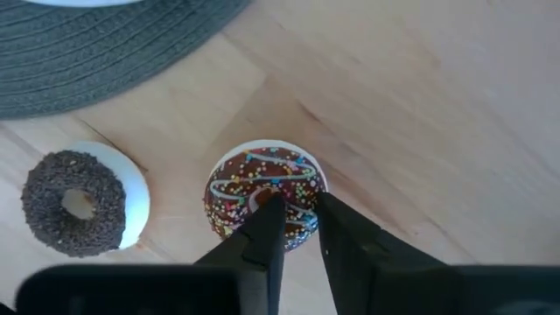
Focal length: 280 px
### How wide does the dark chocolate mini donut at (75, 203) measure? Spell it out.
forty-one millimetres

